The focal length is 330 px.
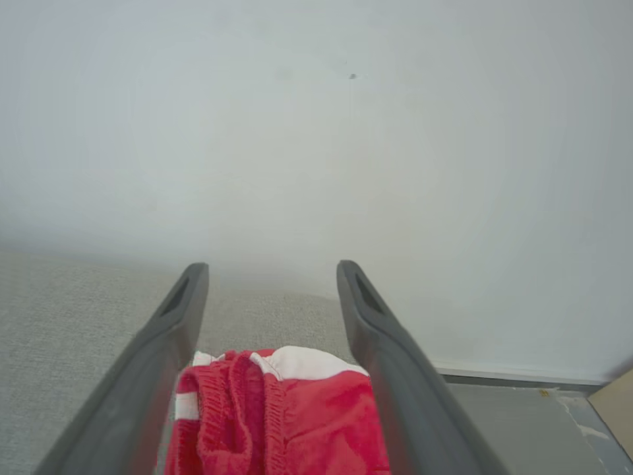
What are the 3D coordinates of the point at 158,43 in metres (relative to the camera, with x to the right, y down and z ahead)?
(-0.148, -0.182, 0.298)

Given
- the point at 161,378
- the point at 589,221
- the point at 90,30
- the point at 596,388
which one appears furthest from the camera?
the point at 596,388

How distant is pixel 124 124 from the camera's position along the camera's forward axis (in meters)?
0.33

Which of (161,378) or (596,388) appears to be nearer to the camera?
(161,378)

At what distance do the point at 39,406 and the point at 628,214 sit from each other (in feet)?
2.31

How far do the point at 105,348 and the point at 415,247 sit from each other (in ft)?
1.27

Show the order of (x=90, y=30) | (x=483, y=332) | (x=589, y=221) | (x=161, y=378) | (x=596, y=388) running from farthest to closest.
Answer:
(x=596, y=388), (x=483, y=332), (x=589, y=221), (x=90, y=30), (x=161, y=378)

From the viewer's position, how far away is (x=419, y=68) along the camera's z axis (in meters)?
0.35

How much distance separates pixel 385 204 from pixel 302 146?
0.426 ft

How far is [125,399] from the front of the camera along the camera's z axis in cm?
5.7

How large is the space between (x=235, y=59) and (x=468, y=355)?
611mm

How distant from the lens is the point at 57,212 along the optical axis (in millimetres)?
363

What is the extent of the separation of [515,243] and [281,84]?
1.277ft

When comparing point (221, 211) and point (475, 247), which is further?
point (475, 247)

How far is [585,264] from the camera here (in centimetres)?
52.0

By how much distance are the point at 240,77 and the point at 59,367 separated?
300mm

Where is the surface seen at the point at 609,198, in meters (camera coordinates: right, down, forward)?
(0.395, -0.052, 0.462)

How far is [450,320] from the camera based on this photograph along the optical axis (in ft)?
1.81

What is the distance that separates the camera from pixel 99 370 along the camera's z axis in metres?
0.21

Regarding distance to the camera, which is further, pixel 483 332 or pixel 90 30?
pixel 483 332

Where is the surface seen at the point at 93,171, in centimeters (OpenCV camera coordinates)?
(-25.3, -7.6, 34.6)

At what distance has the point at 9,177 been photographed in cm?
33.4

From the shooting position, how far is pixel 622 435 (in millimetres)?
692
